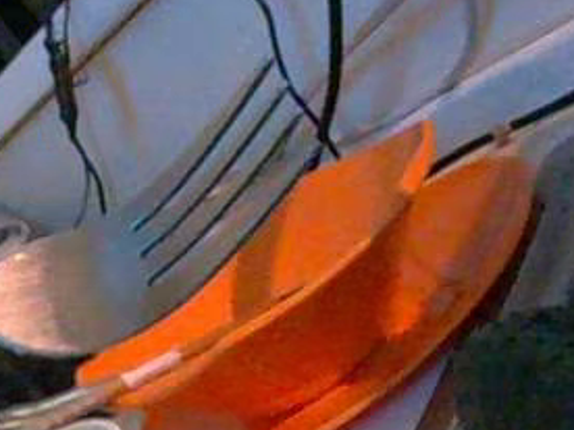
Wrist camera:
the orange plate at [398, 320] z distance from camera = 36 cm
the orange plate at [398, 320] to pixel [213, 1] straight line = 27 cm
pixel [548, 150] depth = 44 cm
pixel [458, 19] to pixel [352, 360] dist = 23 cm
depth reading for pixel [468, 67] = 51 cm
